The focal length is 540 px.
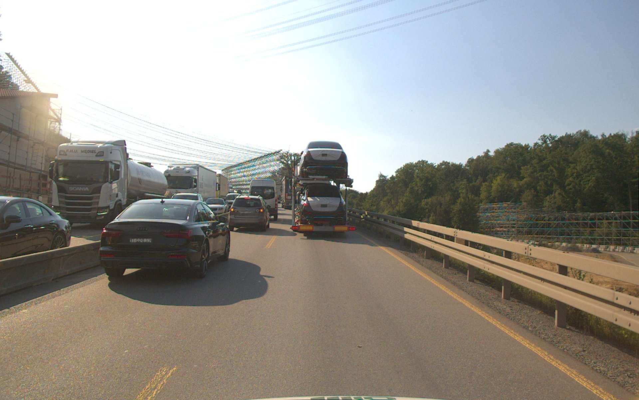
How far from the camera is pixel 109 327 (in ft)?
20.8

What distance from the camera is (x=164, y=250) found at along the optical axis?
9.12 m

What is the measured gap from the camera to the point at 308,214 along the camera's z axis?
2080 cm

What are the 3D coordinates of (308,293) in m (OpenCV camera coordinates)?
(-0.27, 1.51, 8.77)

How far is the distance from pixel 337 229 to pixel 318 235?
117 cm

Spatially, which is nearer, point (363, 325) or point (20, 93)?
point (363, 325)

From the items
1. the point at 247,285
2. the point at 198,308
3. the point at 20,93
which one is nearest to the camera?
the point at 198,308

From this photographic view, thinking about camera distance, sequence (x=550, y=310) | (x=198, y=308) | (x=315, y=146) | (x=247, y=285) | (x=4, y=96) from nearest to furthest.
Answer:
(x=198, y=308) → (x=550, y=310) → (x=247, y=285) → (x=315, y=146) → (x=4, y=96)

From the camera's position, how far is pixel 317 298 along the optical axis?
8.32 m

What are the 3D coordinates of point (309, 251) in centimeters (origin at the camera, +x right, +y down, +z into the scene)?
(-46, 152, 1572)

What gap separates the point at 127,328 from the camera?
20.6 ft

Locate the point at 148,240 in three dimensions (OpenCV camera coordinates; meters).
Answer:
(-3.00, 0.71, 9.17)

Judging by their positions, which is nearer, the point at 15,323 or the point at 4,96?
the point at 15,323

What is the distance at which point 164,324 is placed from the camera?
652 cm

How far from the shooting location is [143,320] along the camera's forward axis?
6724 mm

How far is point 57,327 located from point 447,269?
863 cm

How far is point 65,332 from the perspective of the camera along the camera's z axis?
604 cm

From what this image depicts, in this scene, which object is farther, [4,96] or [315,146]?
[4,96]

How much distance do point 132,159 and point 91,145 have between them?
608 cm

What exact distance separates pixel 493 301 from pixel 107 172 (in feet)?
65.9

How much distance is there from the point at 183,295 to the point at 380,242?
1132 cm

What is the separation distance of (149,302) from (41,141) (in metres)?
38.7

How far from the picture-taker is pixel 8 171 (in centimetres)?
3606
